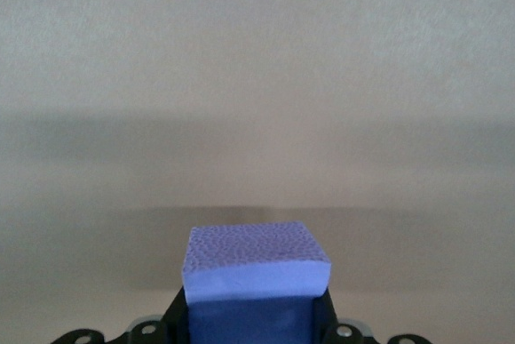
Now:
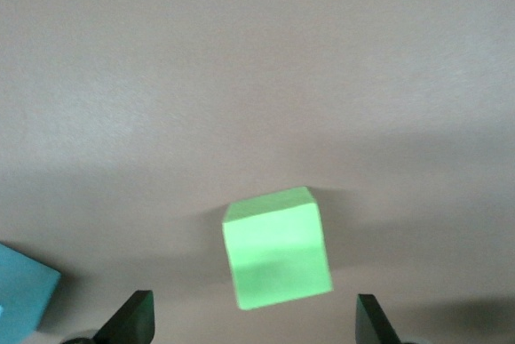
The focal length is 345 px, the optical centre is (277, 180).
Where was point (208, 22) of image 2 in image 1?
out of view
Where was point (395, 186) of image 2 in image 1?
out of view
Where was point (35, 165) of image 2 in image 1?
out of view
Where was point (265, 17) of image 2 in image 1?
out of view
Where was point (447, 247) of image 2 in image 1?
[84, 37]
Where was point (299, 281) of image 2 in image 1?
out of view
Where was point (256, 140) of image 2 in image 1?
out of view
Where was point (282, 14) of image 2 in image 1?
out of view
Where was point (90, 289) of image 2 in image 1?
out of view
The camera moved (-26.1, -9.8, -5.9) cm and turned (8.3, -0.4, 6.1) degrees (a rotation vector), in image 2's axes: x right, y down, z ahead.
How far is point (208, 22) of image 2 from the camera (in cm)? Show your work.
In image 1: out of view, so can't triangulate
Depth by eye ≈ 24.8 cm
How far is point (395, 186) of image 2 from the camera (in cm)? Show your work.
In image 1: out of view, so can't triangulate
Depth by eye ≈ 26.9 cm
